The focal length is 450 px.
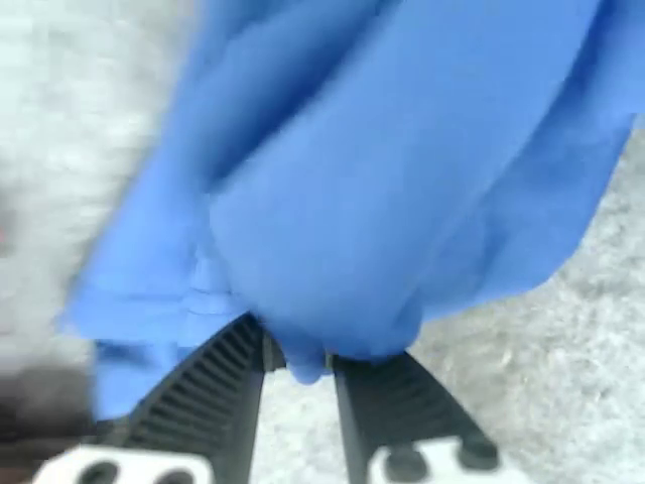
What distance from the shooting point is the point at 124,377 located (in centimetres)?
18.3

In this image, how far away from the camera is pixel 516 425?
0.197 m

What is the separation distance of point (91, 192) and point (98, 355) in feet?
0.218

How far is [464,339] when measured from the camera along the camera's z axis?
0.185 metres

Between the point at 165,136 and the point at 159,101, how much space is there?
14mm

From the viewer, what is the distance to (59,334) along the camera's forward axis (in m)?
0.190

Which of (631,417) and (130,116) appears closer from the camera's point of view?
(130,116)

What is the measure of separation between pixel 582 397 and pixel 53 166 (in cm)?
22.7

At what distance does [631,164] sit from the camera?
0.512 feet

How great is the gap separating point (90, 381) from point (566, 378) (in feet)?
0.662

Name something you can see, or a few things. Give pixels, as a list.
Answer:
- blue shirt (382, 201)

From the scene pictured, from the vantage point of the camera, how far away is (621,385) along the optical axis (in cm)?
18.8

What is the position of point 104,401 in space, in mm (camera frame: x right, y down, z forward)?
(-90, 66, 191)

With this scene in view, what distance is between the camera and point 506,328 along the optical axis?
18.2cm

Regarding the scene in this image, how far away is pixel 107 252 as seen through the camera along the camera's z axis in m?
0.166

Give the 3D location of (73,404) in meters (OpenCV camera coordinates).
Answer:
(-0.110, 0.071, 0.203)

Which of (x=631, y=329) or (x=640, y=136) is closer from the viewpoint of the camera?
(x=640, y=136)

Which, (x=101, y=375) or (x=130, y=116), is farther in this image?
(x=101, y=375)
